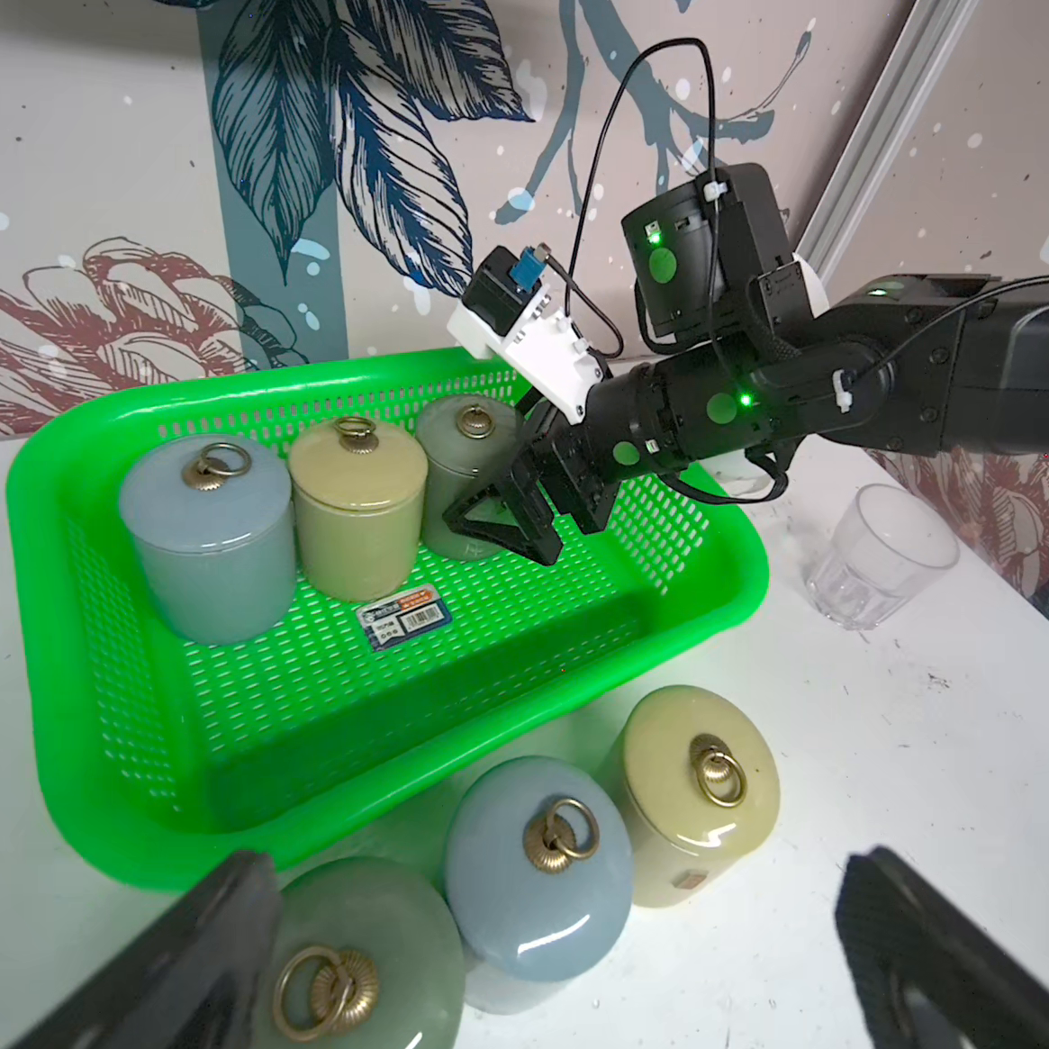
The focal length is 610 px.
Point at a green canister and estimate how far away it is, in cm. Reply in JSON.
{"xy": [467, 429], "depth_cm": 39.1}
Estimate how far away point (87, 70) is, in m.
0.363
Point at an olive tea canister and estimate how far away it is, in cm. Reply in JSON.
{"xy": [359, 463], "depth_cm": 35.0}
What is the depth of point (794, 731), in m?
0.426
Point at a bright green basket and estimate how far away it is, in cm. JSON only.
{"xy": [257, 745], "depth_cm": 32.9}
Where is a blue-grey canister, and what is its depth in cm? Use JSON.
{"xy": [203, 501], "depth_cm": 30.7}
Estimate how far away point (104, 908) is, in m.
0.270
